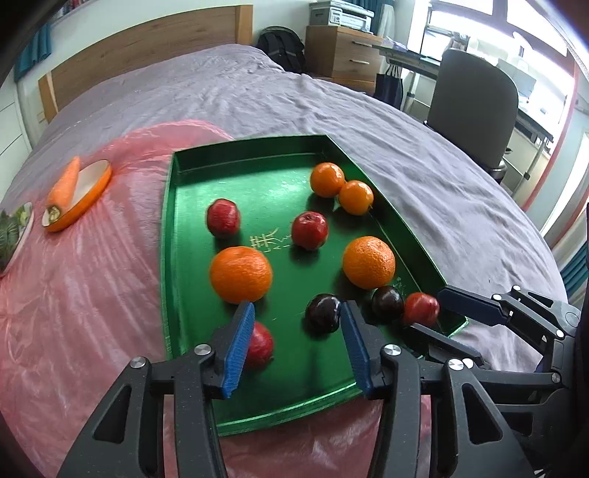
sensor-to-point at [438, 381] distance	2.4 inches
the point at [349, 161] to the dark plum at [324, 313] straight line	7.8 inches
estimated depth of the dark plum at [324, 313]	5.9 inches
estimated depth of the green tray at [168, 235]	7.0 inches
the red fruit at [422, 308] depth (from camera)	5.9 inches
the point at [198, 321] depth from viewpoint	6.1 inches
